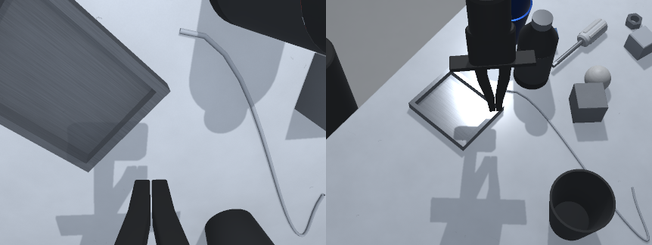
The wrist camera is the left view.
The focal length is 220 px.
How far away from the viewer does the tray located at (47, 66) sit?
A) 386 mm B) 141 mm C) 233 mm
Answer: B
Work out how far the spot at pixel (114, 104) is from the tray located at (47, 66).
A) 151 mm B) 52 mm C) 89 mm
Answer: B
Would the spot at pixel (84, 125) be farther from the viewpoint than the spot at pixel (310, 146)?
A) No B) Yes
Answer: A
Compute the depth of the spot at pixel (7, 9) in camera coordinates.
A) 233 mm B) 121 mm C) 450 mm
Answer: B
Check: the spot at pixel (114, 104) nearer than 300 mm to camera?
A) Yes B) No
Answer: A
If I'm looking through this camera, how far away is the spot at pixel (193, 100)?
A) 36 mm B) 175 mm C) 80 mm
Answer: B
